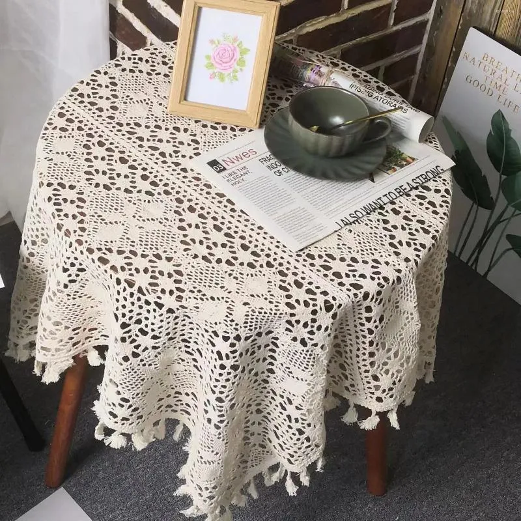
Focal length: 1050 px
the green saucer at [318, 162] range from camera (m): 1.32
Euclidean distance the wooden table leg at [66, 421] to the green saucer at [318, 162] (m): 0.49
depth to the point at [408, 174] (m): 1.34
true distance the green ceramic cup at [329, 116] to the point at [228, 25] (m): 0.17
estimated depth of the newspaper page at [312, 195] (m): 1.30
